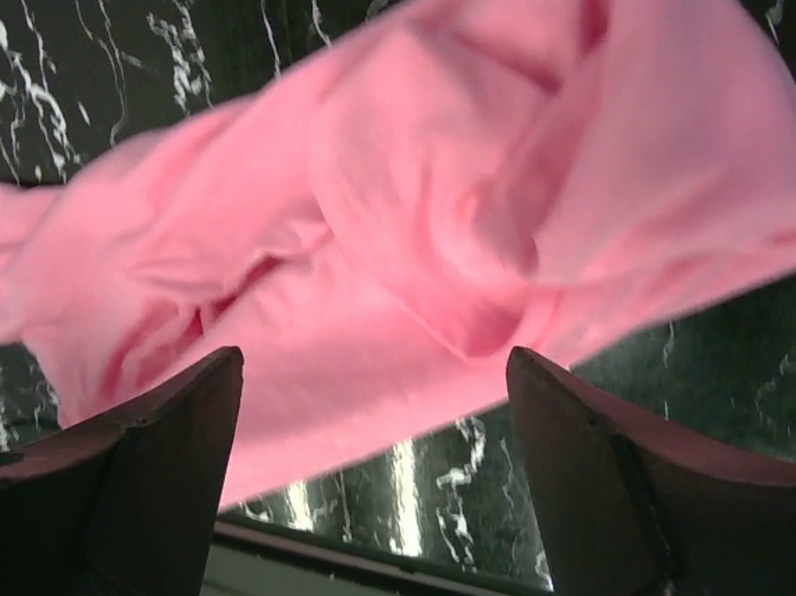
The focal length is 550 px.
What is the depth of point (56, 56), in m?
0.285
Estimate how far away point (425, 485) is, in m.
0.329
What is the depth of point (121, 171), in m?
0.281
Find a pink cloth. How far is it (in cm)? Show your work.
Position in the image: (388, 216)
Opposite edges: (317, 52), (470, 413)
Apparent size = √((470 - 317)² + (413 - 52)²) = 392 px
Physical size ≈ 17.4 cm
Depth = focal length × physical size / apparent size = 550 × 17.4 / 392 = 24.4 cm
